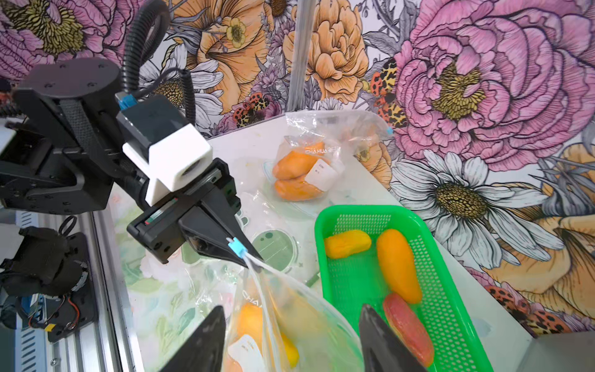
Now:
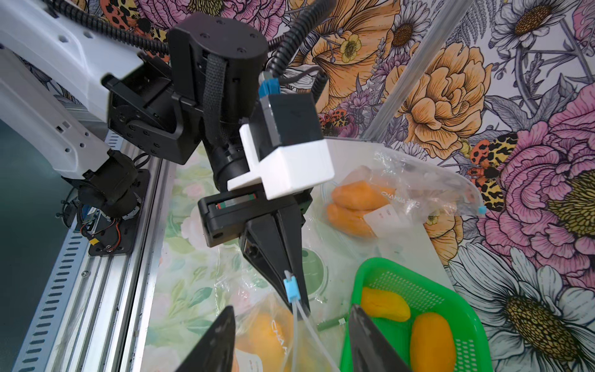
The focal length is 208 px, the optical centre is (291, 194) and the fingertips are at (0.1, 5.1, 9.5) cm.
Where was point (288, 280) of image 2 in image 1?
[231, 243]
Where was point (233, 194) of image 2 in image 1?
[156, 206]
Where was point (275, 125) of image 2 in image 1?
[138, 131]
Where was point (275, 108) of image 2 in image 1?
[133, 118]
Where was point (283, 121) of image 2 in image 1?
[145, 125]
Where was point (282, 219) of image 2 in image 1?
[208, 204]
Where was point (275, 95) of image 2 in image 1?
[130, 108]
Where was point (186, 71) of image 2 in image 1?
[54, 123]
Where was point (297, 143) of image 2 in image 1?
[165, 136]
